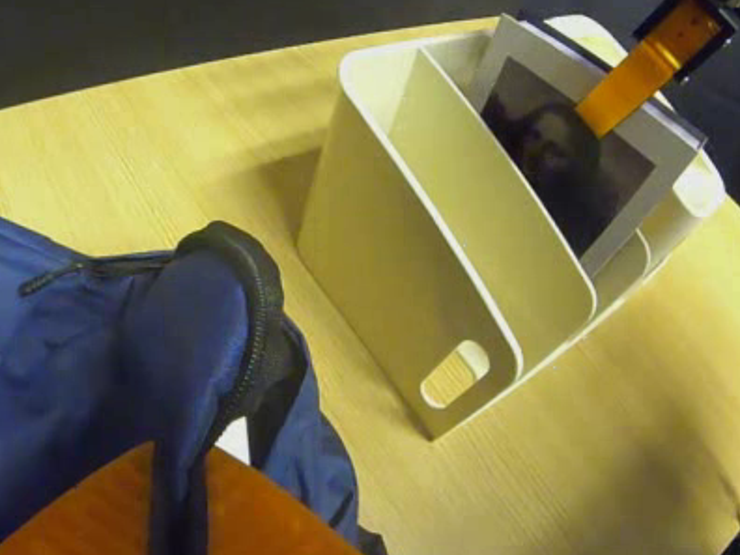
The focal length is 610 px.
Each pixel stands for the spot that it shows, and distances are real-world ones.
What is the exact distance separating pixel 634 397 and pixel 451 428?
0.783 ft

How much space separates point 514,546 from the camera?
418 millimetres

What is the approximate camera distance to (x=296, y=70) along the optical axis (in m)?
0.640

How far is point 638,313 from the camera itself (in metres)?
0.597

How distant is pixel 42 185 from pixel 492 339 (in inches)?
15.51

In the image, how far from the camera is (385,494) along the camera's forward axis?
396 mm

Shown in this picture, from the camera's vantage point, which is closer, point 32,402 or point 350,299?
point 32,402

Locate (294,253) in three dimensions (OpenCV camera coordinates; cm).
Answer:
(-6.3, -2.3, 49.8)

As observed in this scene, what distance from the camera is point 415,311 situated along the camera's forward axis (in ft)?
1.315

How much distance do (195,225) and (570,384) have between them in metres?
0.371

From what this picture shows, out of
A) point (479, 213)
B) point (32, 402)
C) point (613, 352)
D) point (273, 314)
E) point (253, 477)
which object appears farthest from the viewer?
point (613, 352)

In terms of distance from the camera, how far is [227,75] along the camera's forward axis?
1.974ft

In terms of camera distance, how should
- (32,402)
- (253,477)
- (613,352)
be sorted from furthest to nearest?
1. (613,352)
2. (32,402)
3. (253,477)

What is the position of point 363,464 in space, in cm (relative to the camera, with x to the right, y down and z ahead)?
(0.3, 14.7, 40.4)

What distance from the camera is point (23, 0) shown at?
14.73 inches

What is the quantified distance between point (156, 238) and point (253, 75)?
26.7cm

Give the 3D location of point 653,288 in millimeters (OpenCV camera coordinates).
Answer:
(327, 23, 627)

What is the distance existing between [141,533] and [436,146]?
40.3 cm

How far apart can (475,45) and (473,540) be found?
41.6 centimetres

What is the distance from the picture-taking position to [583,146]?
1.305 ft

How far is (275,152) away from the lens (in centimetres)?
55.8

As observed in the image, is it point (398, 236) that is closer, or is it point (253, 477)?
point (253, 477)

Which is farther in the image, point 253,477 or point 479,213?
point 479,213
